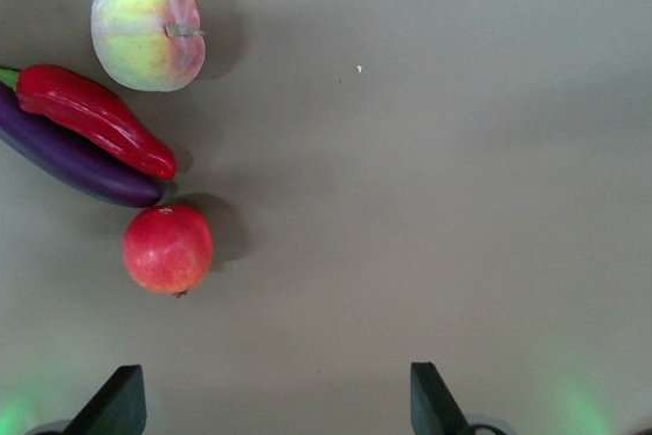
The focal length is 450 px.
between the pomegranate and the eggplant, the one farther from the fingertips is the eggplant.
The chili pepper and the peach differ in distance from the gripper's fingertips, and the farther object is the chili pepper.
